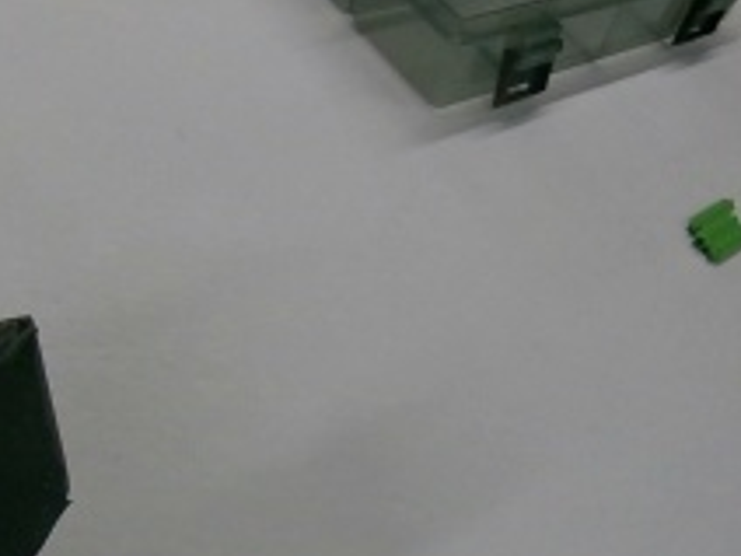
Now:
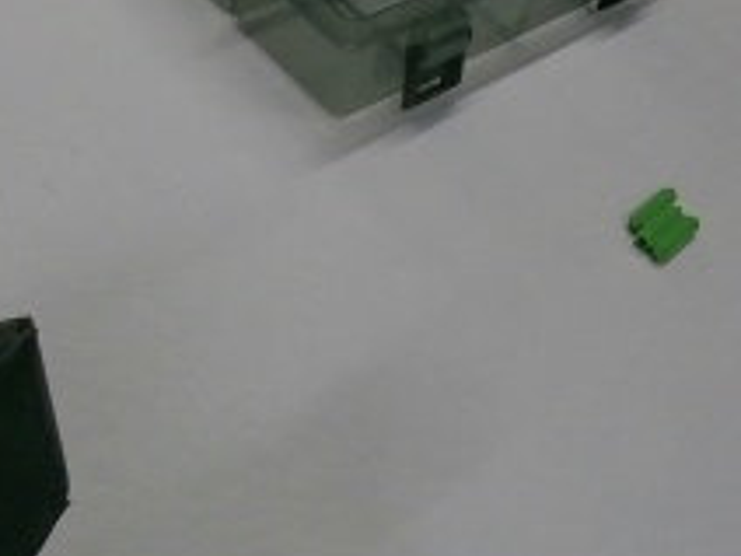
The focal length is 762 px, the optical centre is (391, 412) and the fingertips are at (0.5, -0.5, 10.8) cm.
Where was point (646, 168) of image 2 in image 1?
[709, 181]
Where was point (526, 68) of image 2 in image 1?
[604, 86]
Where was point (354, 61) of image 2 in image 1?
[457, 56]
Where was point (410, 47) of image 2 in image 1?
[506, 50]
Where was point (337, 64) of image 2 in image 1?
[440, 60]
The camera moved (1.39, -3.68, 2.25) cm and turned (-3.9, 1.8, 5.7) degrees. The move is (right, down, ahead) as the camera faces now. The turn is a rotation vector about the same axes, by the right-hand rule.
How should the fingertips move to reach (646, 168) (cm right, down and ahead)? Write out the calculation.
Same point in image 1: (709, 181)
Lens distortion: small
Without the rotation = (709, 181) rotated by (3.9, -1.8, -5.7) degrees = (661, 96)
Parallax in y = 96 − 168 = -72 px
Pixels from centre = 96 − 412 = -316 px
Depth = (focal length × move down − pixels from centre × move ahead) / parallax = (762 × (-3.68) − (-316) × 2.25) / (-72) = (-2804.16 − (-711)) / (-72) = -2093.16 / (-72) = 29.1 cm
Right of the camera = (x − centre x) × depth / focal length = (646 − 391) × 29.1 / 762 = 9.7 cm
Down from the camera = (y − centre y) × depth / focal length = (168 − 412) × 29.1 / 762 = -9.3 cm
Offset = (right, down, depth) − fingertips = (9.7, -9.3, 29.1) − (0.5, -0.5, 10.8) = (9.2, -8.8, 18.3) cm
Would the fingertips close on that exact spot? no
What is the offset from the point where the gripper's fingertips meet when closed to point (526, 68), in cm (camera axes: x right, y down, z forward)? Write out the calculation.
Same point in image 1: (604, 86)
Lens distortion: small
Without the rotation = (604, 86) rotated by (3.9, -1.8, -5.7) degrees = (548, 6)
Parallax in y = 6 − 68 = -62 px
Pixels from centre = 6 − 412 = -406 px
Depth = (focal length × move down − pixels from centre × move ahead) / parallax = (762 × (-3.68) − (-406) × 2.25) / (-62) = (-2804.16 − (-913.5)) / (-62) = -1890.66 / (-62) = 30.5 cm
Right of the camera = (x − centre x) × depth / focal length = (526 − 391) × 30.5 / 762 = 5.4 cm
Down from the camera = (y − centre y) × depth / focal length = (68 − 412) × 30.5 / 762 = -13.8 cm
Offset = (right, down, depth) − fingertips = (5.4, -13.8, 30.5) − (0.5, -0.5, 10.8) = (4.9, -13.3, 19.7) cm
Would the fingertips close on that exact spot? no
